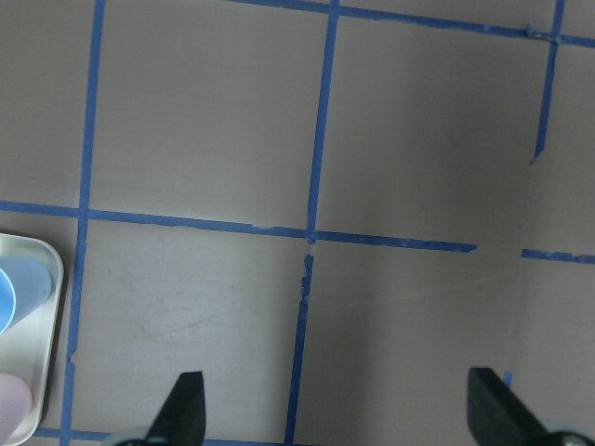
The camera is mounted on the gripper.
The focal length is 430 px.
<question>tcp to the cup near 25,281 along the approach axis, how far
A) 23 cm
B) 11 cm</question>
<answer>A</answer>
<question>Which way is the cup near 25,281 from the fingertips, left or right, and how far?
A) right 26 cm
B) left 26 cm</question>
<answer>B</answer>
